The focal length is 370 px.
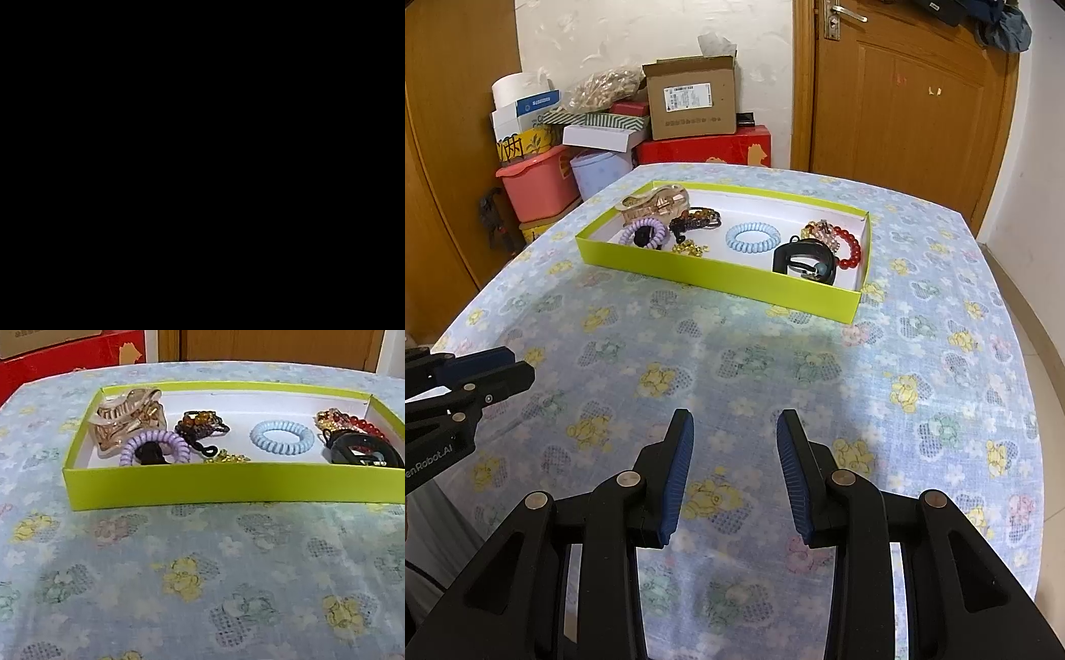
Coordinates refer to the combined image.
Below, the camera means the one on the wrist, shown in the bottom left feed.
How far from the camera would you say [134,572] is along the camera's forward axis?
7.92 inches

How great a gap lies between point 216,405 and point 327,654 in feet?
0.869

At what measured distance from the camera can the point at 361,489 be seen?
24.8cm

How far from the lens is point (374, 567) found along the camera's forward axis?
20.5 centimetres

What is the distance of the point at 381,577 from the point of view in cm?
20.0

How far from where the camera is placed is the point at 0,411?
0.412m

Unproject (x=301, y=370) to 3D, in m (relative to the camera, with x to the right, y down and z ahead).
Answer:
(0.138, -0.183, 0.502)

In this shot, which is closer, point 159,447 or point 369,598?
point 369,598

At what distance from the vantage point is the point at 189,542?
219 millimetres

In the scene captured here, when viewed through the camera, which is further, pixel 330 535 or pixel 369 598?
pixel 330 535

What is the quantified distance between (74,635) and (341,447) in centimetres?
23.5

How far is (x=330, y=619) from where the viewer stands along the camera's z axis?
0.576 feet

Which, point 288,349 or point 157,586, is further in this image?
point 288,349

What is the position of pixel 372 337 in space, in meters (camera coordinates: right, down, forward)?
(0.662, -0.673, 1.303)

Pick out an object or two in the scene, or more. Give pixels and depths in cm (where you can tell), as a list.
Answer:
- blue flowered cloth [224, 585]: 19.4 cm
- purple spiral hair tie [154, 449]
- blue spiral hair tie [282, 440]
- lime-green tray [254, 488]: 24.3 cm
- black band [363, 452]

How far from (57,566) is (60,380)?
0.358 meters

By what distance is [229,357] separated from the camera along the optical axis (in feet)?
3.675

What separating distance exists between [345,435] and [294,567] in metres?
0.150
